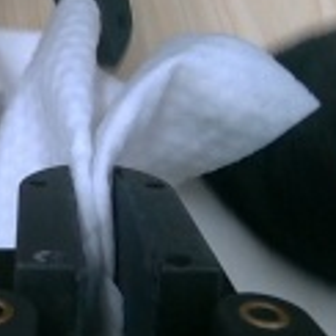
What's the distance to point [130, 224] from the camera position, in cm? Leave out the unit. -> 8.6
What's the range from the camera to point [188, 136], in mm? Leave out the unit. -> 112
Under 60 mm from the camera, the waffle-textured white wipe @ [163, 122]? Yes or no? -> no
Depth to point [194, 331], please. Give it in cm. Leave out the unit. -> 7.4
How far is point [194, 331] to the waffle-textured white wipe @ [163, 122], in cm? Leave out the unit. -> 4.7
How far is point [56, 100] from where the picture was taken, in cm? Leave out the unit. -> 11.1
